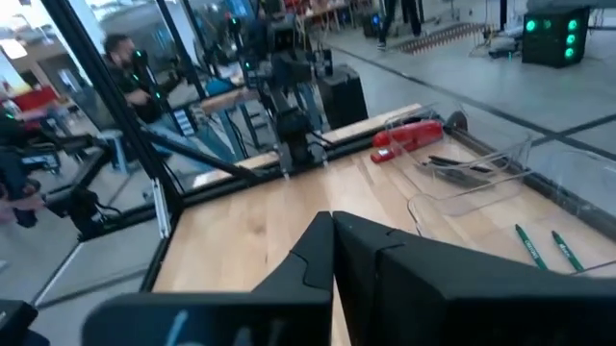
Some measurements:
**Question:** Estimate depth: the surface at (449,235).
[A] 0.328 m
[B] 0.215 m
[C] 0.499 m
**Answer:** [C] 0.499 m

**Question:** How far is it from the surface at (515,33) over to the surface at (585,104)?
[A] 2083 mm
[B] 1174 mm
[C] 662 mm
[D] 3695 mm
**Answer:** [A] 2083 mm

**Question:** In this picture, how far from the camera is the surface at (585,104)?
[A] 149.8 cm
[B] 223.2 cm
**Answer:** [B] 223.2 cm

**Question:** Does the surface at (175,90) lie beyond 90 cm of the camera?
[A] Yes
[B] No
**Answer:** [A] Yes

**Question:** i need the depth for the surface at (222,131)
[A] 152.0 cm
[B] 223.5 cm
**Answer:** [B] 223.5 cm

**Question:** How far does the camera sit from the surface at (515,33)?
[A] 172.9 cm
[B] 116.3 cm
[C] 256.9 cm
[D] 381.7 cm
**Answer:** [D] 381.7 cm

